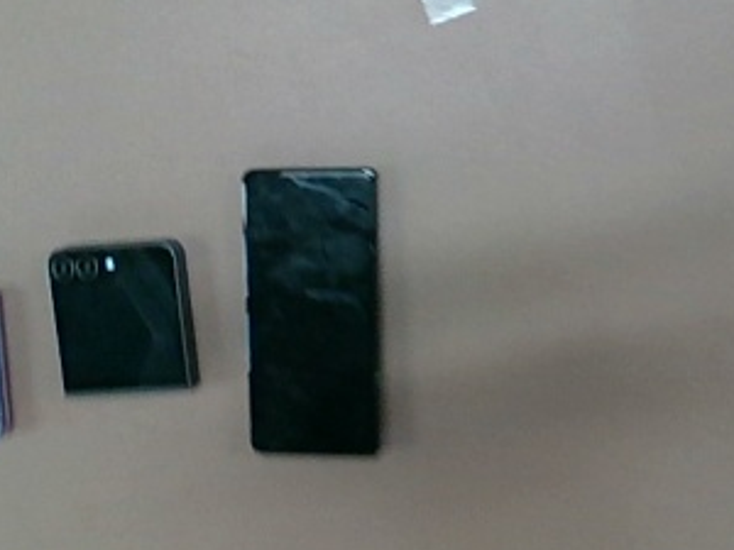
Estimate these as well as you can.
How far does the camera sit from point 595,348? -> 50.4 cm
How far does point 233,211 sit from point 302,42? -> 9.7 cm
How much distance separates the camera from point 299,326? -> 51.2 cm
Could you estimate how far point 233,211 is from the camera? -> 51.5 cm
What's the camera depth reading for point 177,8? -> 49.6 cm
